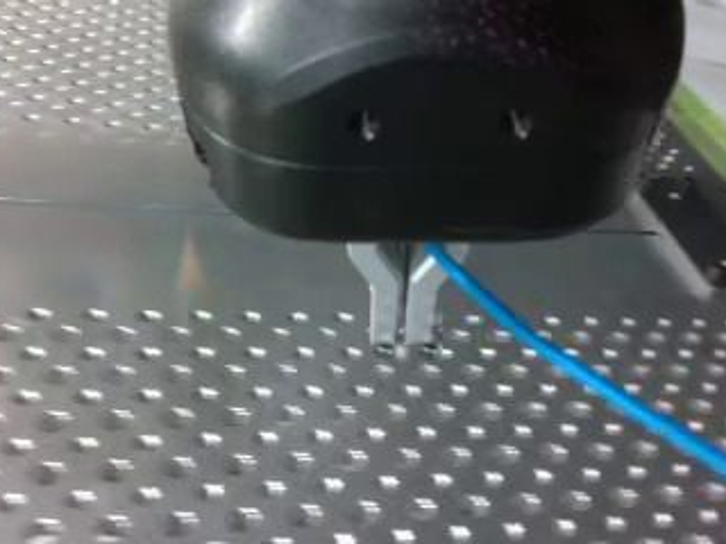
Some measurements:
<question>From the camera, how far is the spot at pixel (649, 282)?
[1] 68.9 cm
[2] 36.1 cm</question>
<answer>[2] 36.1 cm</answer>
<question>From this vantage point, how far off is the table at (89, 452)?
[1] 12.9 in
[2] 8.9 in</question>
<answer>[2] 8.9 in</answer>
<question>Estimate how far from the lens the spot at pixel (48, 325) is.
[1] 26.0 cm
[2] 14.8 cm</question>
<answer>[1] 26.0 cm</answer>
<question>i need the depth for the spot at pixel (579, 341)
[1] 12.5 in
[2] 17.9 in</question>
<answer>[1] 12.5 in</answer>
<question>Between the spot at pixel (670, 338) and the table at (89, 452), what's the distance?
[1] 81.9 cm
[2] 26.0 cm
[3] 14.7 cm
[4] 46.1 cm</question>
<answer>[2] 26.0 cm</answer>
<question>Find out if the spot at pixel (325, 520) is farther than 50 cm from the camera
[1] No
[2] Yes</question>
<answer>[1] No</answer>
